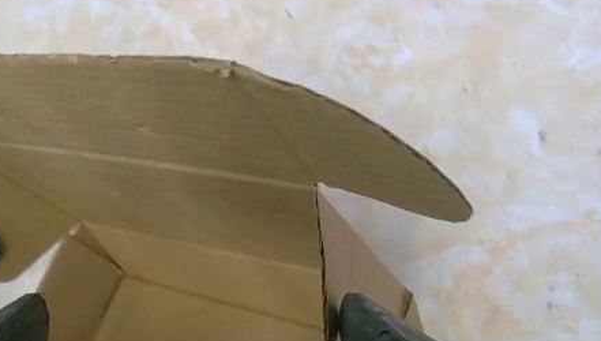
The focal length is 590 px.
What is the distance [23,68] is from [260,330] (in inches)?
7.19

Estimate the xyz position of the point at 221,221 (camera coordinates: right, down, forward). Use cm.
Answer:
(-2.9, 1.9, 21.3)

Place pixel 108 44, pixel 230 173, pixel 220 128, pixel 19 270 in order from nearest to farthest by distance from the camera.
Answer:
pixel 220 128, pixel 230 173, pixel 19 270, pixel 108 44

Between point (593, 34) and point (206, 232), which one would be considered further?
point (593, 34)

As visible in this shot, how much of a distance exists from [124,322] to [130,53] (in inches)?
7.00

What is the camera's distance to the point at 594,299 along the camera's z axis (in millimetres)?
281

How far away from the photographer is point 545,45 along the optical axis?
32.7 centimetres

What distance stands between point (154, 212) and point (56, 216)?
7.7 centimetres

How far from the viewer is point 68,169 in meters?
0.215

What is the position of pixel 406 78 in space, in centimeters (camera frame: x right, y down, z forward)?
(5.6, -4.9, 33.7)

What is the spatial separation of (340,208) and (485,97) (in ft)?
0.304

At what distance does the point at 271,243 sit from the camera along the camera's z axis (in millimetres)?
216

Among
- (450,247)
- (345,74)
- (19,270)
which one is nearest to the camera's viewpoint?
(19,270)

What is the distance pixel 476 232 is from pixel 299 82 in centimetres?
12.8

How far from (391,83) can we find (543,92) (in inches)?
2.91

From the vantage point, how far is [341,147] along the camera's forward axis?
0.463ft

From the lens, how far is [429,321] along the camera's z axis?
0.291 meters

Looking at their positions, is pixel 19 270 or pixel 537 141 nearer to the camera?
pixel 19 270

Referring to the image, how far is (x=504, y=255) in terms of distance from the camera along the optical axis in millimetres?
295

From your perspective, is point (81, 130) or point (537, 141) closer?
point (81, 130)

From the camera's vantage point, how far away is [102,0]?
0.405 meters

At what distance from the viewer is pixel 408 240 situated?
12.07 inches

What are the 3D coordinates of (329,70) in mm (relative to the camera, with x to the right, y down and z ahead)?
(15, -56, 349)
